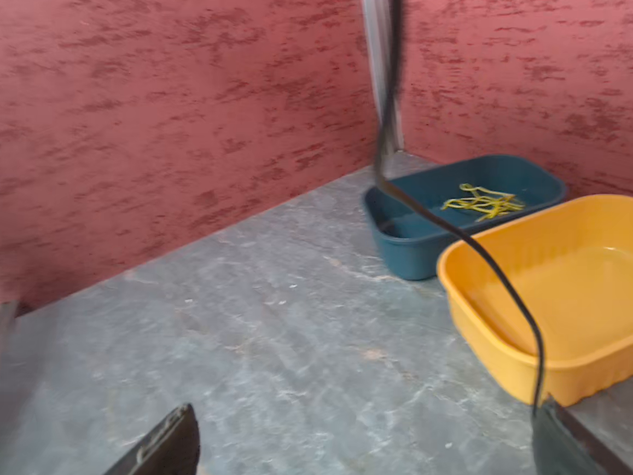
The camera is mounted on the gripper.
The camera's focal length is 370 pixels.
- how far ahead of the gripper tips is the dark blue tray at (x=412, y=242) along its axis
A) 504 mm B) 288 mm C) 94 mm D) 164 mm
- B) 288 mm
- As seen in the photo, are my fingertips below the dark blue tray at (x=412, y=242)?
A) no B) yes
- B) yes
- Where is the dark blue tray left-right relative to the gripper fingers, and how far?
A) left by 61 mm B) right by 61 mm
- B) right by 61 mm
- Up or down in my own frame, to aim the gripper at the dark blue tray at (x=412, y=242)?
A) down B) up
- A) down
